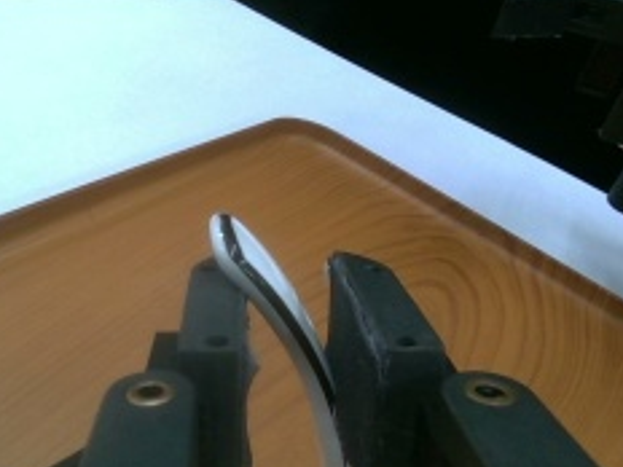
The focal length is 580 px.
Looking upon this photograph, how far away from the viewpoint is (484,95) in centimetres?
115.4

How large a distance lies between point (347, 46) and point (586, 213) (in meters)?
0.862

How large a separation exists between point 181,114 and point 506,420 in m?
0.325

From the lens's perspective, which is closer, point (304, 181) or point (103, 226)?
point (103, 226)

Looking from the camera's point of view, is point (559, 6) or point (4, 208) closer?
point (4, 208)

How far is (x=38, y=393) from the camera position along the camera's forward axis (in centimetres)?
16.5

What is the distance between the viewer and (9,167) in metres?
0.252

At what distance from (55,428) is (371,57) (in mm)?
1173

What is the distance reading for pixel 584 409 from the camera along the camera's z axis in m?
0.272

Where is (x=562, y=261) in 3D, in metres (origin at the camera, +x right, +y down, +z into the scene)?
(0.158, 0.019, 0.397)

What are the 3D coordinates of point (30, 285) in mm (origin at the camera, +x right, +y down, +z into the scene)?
(-101, 19, 197)

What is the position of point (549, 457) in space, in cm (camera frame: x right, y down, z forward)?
(2.5, 2.4, 6.3)

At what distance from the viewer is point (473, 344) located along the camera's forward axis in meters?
0.277

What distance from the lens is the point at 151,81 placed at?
1.258 feet

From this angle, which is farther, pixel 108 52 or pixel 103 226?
pixel 108 52

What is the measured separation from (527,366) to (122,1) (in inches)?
16.59

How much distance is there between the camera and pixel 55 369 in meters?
0.175

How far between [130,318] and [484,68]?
106.5cm

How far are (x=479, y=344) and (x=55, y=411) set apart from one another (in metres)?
0.192

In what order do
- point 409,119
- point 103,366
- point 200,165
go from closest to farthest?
point 103,366 < point 200,165 < point 409,119

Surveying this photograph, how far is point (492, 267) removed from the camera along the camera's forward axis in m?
0.346

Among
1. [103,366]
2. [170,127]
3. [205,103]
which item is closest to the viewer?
[103,366]

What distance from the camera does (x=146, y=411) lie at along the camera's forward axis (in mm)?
64
